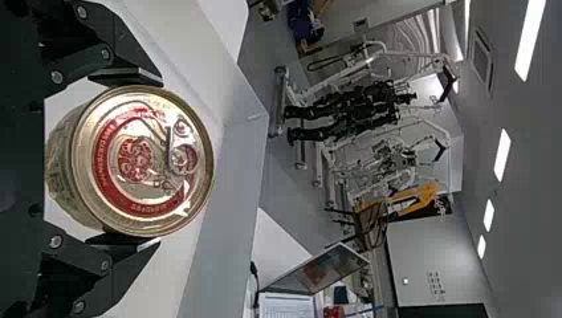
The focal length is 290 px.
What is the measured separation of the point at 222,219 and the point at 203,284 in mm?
81

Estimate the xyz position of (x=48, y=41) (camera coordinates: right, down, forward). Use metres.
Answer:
(-0.082, -0.040, 0.099)

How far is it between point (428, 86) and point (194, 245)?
18.541 ft

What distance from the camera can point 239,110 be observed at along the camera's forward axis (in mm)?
462

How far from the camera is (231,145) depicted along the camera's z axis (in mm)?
453

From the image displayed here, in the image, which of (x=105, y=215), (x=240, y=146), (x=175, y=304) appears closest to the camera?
(x=105, y=215)

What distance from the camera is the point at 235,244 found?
0.34 meters

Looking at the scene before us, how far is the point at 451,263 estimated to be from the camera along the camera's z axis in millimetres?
6306

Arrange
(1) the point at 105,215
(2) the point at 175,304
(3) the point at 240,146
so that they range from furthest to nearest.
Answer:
1. (3) the point at 240,146
2. (2) the point at 175,304
3. (1) the point at 105,215

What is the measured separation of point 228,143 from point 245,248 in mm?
183

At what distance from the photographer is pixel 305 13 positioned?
12.992ft

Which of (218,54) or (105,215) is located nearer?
(105,215)

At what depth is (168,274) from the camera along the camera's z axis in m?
0.31

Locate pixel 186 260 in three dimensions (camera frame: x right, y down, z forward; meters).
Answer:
(-0.118, 0.122, 0.342)

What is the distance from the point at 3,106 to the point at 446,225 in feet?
25.27

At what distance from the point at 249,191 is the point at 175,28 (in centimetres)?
22.4

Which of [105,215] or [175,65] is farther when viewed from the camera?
[175,65]

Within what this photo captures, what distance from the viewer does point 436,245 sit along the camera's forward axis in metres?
6.53

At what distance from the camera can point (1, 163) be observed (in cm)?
6.7

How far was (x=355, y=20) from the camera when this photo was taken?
4362 mm

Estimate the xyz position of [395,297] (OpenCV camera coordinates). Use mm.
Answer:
(2514, 3176, 6490)

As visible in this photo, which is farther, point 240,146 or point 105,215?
point 240,146

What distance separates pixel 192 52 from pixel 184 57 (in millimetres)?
13
